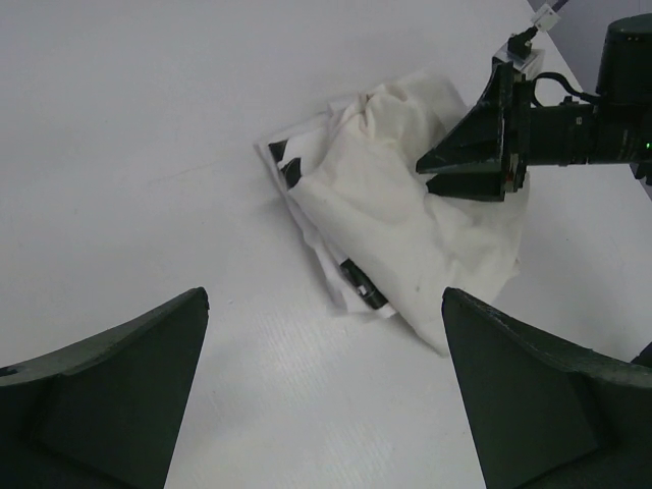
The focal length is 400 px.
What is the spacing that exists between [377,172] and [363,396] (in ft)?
0.737

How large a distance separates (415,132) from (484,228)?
5.11 inches

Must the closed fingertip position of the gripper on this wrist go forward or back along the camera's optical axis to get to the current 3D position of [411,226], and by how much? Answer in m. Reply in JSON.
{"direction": "forward", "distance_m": 0.234}

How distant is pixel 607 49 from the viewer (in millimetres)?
326

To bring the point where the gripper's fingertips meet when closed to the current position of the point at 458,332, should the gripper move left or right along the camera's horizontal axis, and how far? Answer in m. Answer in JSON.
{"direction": "right", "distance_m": 0.045}

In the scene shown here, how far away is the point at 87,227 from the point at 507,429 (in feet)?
1.241

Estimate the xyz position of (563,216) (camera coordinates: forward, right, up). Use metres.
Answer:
(0.575, 0.341, 0.050)

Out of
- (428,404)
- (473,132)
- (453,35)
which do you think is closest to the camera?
(473,132)

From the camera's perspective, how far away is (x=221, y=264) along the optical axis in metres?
0.392

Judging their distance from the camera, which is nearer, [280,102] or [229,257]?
[229,257]

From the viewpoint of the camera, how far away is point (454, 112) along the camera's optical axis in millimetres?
476

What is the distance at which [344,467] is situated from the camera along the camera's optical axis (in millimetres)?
378

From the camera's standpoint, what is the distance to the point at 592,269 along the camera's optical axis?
0.564 m

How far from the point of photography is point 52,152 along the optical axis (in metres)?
0.369

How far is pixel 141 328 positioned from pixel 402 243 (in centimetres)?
29.9

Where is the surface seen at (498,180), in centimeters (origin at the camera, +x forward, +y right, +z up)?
(42.5, 18.2, 7.5)

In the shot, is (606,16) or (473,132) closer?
(473,132)

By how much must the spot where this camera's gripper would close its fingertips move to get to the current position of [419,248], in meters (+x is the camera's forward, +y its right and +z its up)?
(0.236, 0.089, 0.020)

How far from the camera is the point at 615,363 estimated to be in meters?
0.081

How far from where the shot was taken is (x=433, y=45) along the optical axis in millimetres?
581

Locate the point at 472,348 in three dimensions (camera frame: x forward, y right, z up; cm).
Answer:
(12.0, 4.3, -3.0)

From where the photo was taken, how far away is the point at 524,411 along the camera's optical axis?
0.088 m

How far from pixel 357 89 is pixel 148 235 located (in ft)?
1.026

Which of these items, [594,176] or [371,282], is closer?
[371,282]

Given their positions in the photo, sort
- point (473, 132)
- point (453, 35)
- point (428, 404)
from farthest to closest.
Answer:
point (453, 35) → point (428, 404) → point (473, 132)

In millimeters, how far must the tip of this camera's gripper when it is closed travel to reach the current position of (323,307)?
269

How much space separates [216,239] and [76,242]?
0.399 feet
